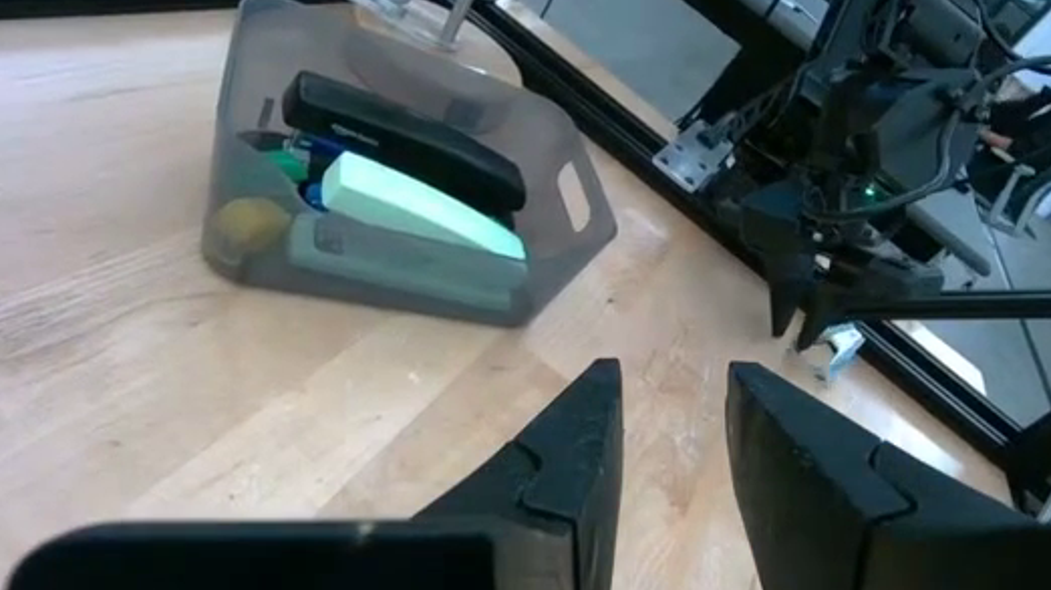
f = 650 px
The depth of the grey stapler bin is 11.8 in.
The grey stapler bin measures 7.8 in across.
